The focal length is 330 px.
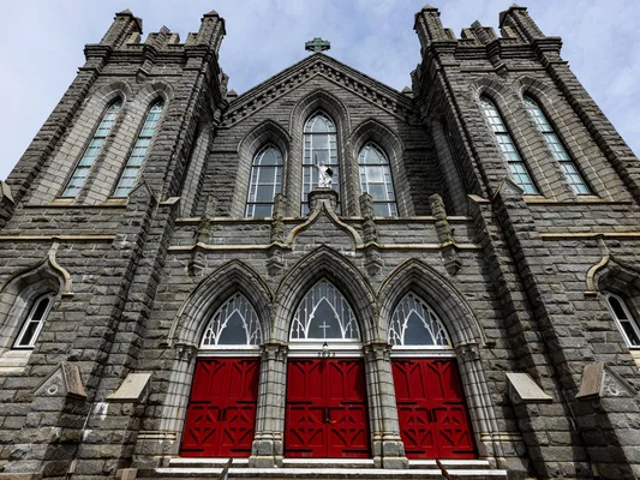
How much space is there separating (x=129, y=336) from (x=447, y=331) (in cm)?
683

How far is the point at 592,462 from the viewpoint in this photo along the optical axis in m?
5.53

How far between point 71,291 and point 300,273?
5042 mm

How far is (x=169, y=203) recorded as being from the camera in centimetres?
838

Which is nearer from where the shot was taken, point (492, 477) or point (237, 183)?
point (492, 477)

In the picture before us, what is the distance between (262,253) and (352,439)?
4.42m

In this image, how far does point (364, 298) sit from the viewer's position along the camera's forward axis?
7523 millimetres

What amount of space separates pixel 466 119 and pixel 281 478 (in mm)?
10225

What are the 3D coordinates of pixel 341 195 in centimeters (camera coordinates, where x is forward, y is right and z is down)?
(1115, 72, -152)

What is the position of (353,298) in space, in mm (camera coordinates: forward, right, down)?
(7736, 777, 1361)

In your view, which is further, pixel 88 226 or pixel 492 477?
pixel 88 226

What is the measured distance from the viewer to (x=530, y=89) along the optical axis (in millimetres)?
11255

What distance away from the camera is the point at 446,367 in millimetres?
7206

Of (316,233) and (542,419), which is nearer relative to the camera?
(542,419)

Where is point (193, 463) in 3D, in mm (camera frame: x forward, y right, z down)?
(6030, -2329, 4126)

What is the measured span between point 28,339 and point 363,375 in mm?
7257

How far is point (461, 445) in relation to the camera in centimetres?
648

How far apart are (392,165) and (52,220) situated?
10.5m

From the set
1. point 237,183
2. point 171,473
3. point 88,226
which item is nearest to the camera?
point 171,473

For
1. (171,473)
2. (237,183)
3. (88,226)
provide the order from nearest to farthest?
(171,473)
(88,226)
(237,183)

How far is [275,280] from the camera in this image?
769cm

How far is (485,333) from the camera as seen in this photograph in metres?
7.11

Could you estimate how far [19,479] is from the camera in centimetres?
487
